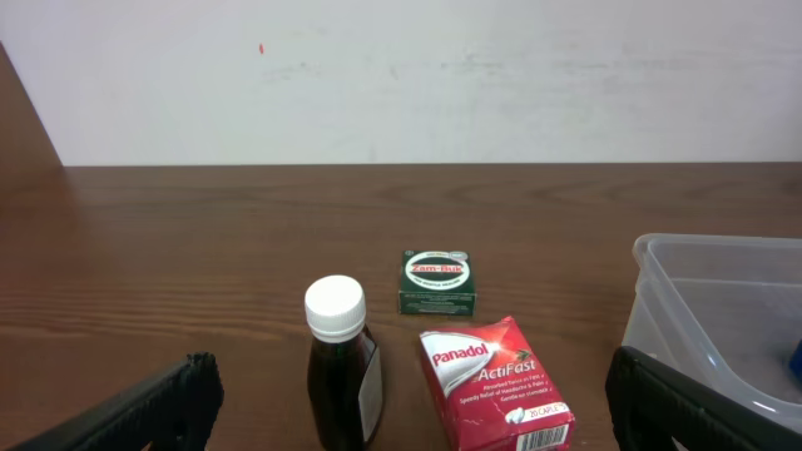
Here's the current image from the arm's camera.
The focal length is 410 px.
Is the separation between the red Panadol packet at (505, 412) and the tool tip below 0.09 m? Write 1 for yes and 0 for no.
0
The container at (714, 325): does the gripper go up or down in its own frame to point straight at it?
down
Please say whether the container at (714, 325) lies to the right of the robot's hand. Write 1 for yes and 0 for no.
1
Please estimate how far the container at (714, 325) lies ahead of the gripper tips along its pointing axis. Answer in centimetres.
15.7 cm
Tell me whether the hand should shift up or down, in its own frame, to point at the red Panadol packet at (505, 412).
down
